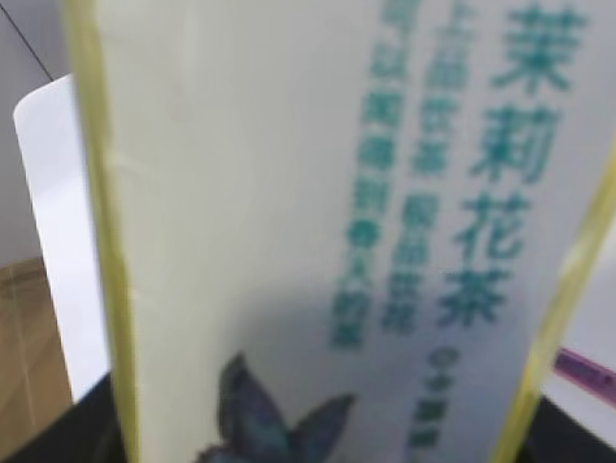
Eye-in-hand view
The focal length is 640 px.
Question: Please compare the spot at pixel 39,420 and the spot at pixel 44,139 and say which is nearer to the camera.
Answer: spot at pixel 44,139

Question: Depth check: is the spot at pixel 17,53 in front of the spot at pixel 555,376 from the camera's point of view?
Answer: no

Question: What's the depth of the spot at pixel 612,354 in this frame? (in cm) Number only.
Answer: 37.7

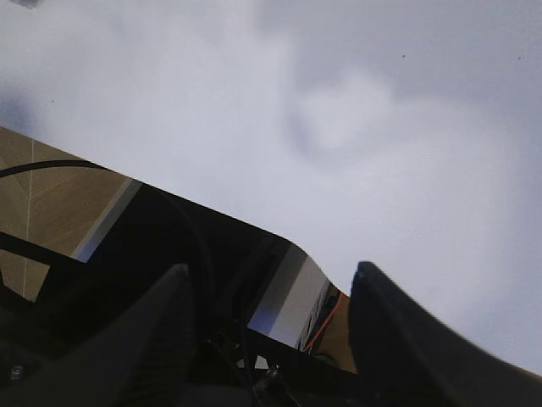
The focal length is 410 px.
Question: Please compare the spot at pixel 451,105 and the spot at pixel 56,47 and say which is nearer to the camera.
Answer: spot at pixel 451,105

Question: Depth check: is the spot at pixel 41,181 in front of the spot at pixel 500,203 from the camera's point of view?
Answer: no

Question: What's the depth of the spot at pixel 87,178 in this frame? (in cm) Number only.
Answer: 129.3

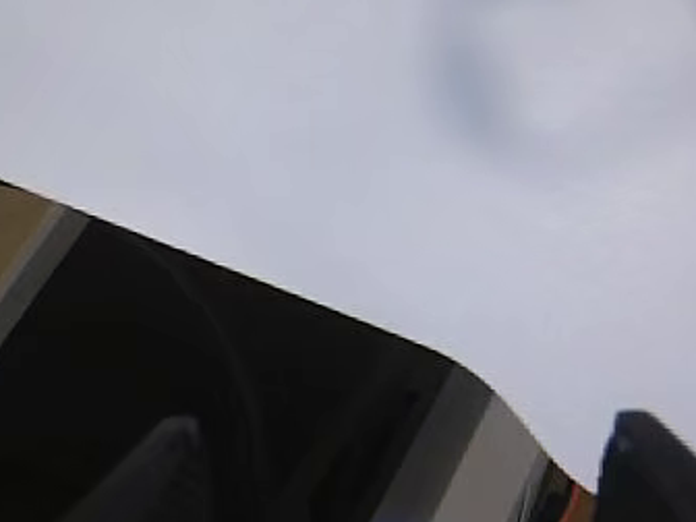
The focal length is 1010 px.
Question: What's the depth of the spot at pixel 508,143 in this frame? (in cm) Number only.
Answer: 25.4

